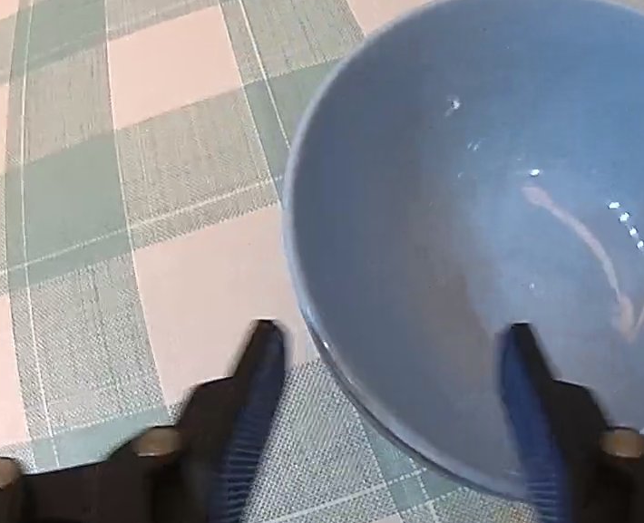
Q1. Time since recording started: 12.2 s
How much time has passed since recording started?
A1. 12.2 seconds have passed since recording started.

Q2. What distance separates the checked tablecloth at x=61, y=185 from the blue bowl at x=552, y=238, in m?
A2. Roughly 0.239 m

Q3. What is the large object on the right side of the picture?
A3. It is a bowl.

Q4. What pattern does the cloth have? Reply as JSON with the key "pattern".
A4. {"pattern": "checked"}

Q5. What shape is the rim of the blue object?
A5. The rim is round.

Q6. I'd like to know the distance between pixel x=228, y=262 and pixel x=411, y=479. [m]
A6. Roughly 0.120 m

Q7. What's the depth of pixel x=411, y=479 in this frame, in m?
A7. Roughly 0.204 m

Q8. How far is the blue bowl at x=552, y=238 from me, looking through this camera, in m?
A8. Roughly 0.203 m

